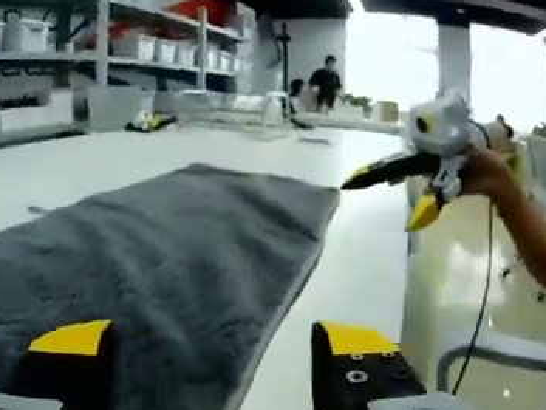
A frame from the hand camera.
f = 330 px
the grey textured towel @ (96, 291) distance from viewpoint (centimeters): 22.8
range to point (262, 194) (centimeters): 49.3
point (274, 14) depth from viewpoint (centimeters): 550.5
point (218, 71) depth from viewpoint (centimeters): 395.2
foreground pick, point (392, 212) vs point (238, 126): point (392, 212)
